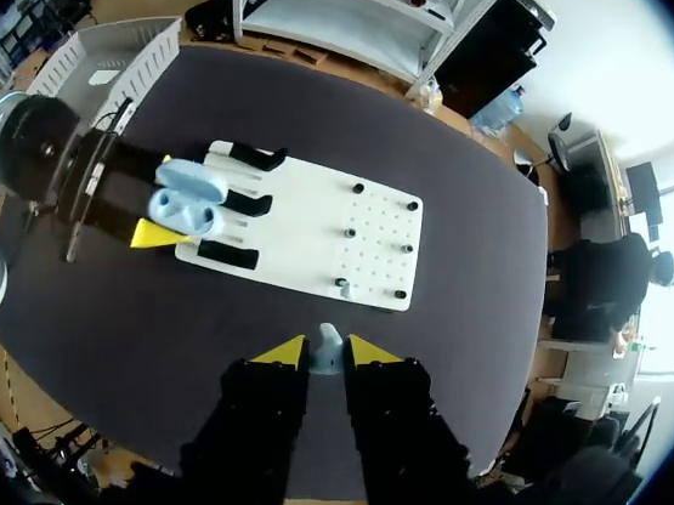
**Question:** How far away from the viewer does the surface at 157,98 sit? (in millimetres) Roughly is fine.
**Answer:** 266 millimetres

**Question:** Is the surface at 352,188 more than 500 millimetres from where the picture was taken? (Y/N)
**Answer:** N

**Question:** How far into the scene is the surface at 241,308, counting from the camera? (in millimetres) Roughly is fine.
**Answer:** 273 millimetres

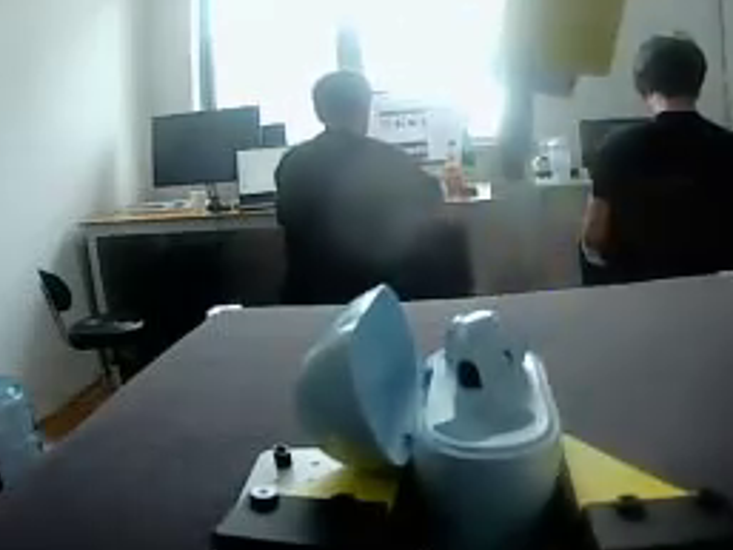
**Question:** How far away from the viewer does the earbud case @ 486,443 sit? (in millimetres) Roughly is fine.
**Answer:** 92 millimetres

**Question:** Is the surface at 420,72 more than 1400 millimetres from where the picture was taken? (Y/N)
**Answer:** Y

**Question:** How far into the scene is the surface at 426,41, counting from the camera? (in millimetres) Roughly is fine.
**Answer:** 2639 millimetres

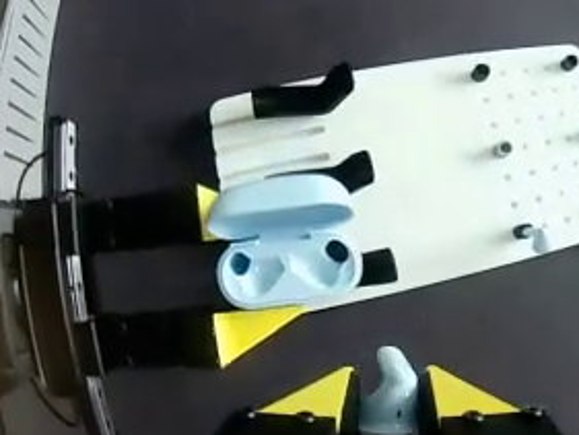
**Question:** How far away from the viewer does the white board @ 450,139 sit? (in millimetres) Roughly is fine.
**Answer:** 285 millimetres

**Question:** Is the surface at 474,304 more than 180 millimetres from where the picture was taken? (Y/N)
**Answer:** Y

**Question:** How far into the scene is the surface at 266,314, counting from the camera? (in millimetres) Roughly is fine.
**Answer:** 157 millimetres

